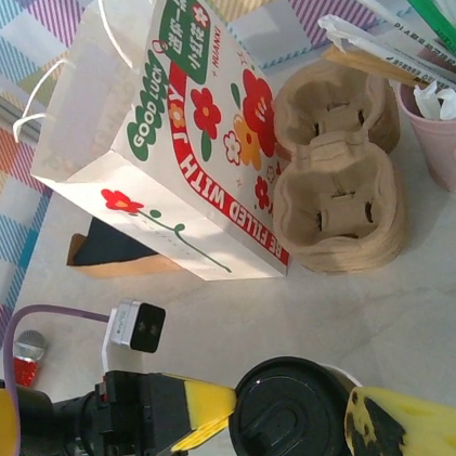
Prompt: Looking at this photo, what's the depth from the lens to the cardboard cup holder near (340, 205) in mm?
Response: 408 millimetres

